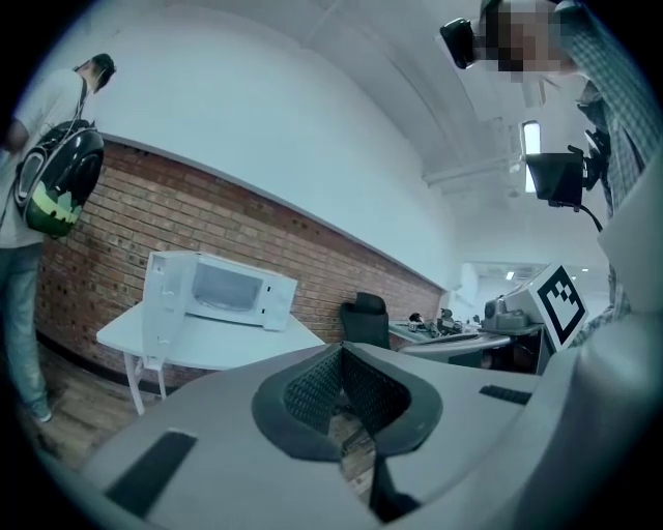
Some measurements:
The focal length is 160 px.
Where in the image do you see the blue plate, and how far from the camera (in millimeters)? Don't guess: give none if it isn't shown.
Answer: none
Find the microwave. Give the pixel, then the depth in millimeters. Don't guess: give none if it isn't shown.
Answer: (217, 293), 725 millimeters
